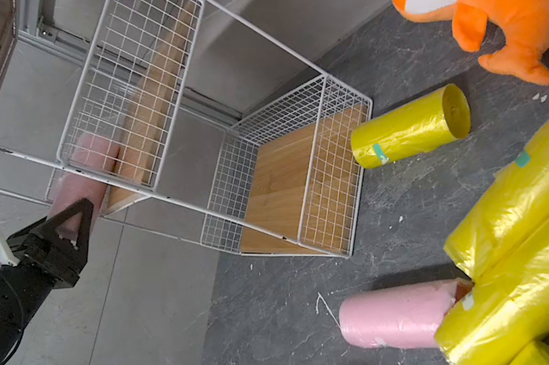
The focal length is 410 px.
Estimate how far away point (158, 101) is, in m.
0.38
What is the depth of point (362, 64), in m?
0.58
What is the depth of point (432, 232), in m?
0.41
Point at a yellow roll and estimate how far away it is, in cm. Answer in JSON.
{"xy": [429, 122], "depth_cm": 39.3}
